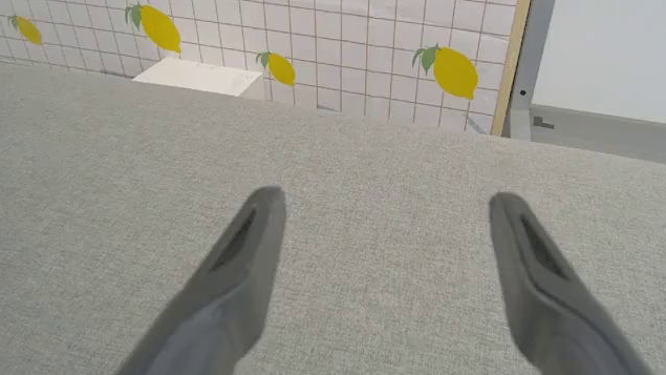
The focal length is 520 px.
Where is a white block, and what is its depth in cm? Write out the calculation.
Position in the image: (202, 73)
Opposite edges: (146, 68), (262, 86)
Size in the image = sqrt((262 - 146)**2 + (86 - 68)**2) = 117 px
True size ~ 24.1 cm
Distance from the camera = focal length * true size / size in the image = 520 * 24.1 / 117 = 107.1 cm
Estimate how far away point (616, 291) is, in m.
0.30
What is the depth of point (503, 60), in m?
0.91
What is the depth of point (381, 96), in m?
1.00
